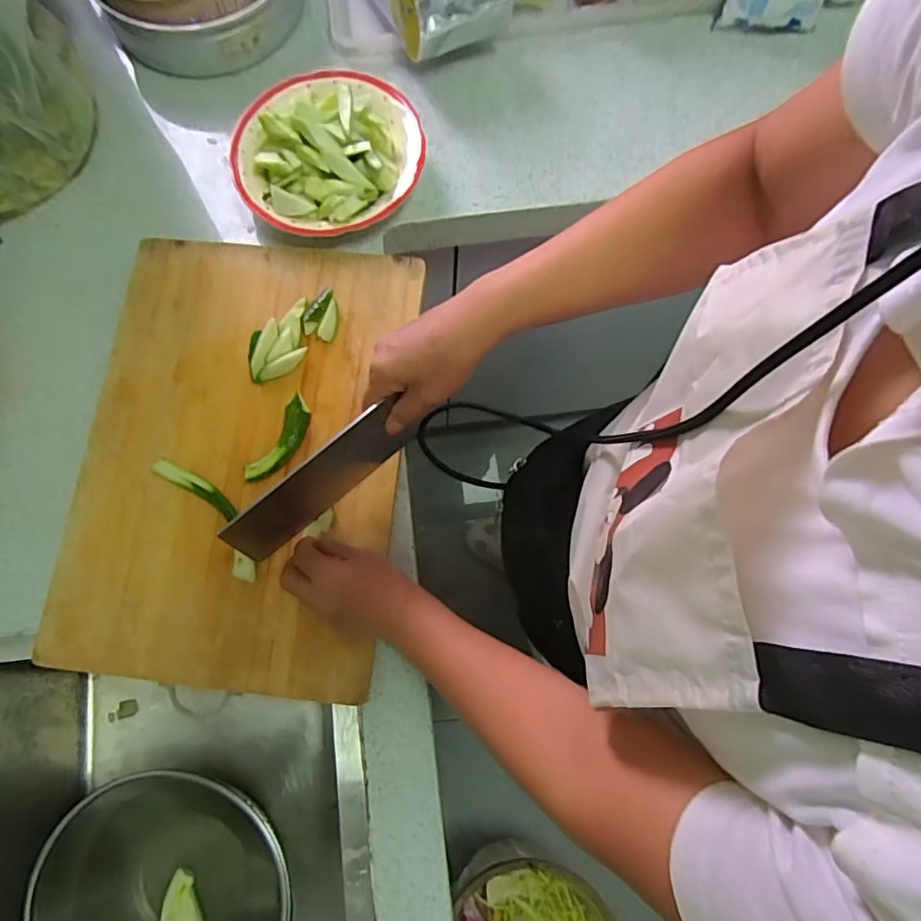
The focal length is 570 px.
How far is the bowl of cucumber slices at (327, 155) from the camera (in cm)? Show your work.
Opposite edges: (228, 155), (426, 155)
Physical span: about 21.3 cm
Span in the image = 426 - 228 = 198 px
Distance = focal length * physical span / span in the image = 570 * 21.3 / 198 = 61.3 cm
